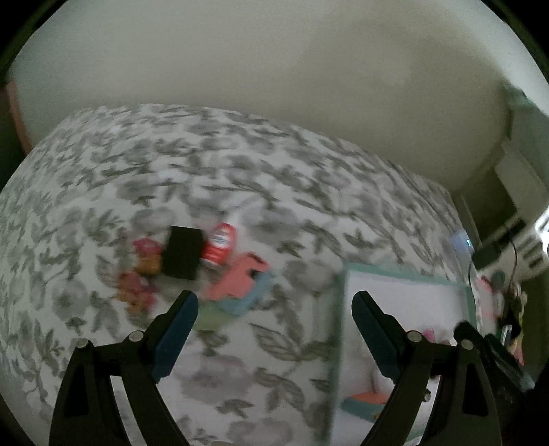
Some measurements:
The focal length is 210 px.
**Question:** Would cropping away the left half of the photo leave the black block located at (x=181, y=257) in it?
**Answer:** no

**Question:** If this image were projected onto a see-through screen, is the black block located at (x=181, y=257) on the left or right for viewers behind the screen?
**Answer:** right

